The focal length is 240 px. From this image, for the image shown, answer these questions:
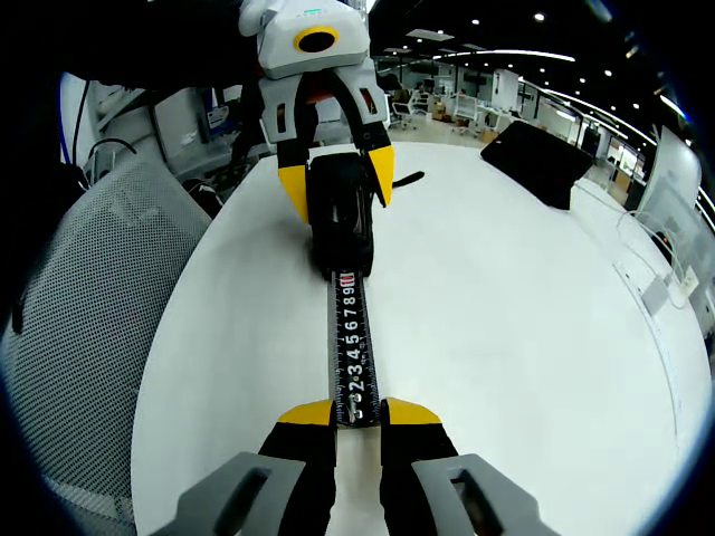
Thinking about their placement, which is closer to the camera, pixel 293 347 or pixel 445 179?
pixel 293 347

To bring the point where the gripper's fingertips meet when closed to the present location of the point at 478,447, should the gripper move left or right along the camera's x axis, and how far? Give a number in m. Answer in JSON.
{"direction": "right", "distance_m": 0.066}

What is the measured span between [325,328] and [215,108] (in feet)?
8.394

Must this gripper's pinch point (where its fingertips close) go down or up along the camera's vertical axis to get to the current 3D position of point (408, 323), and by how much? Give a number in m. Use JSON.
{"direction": "up", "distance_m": 0.033}

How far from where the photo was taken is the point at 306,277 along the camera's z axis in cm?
19.9

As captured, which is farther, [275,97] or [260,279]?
[260,279]

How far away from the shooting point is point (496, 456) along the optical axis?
0.095m

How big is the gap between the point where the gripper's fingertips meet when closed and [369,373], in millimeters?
11

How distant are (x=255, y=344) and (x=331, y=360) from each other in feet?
0.191

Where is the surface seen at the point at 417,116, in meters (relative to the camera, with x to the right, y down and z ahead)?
(1.101, -3.219, 3.645)

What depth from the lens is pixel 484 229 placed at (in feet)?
0.769

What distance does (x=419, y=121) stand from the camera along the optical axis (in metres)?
3.557

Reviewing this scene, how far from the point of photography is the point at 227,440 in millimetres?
108

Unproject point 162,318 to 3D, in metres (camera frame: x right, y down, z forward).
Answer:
(-0.195, 0.035, 0.171)

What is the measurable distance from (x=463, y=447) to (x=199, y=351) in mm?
198

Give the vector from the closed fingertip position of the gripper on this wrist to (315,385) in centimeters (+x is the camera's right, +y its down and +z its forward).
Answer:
(-3.2, 0.2, 1.1)

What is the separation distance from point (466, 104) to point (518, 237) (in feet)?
15.052

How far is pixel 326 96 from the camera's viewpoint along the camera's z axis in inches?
6.24

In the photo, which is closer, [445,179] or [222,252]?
[222,252]

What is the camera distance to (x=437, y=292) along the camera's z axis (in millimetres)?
181

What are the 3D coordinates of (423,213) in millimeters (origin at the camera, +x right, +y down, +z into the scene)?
(74, -80, 258)

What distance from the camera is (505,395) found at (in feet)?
0.395

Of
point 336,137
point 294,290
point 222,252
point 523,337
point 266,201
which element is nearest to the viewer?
point 523,337

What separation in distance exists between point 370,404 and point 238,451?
0.296ft

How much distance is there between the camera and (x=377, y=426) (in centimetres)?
10.8

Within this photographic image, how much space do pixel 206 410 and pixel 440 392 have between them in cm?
15.7

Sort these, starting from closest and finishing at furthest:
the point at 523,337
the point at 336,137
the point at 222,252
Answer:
the point at 523,337 < the point at 222,252 < the point at 336,137
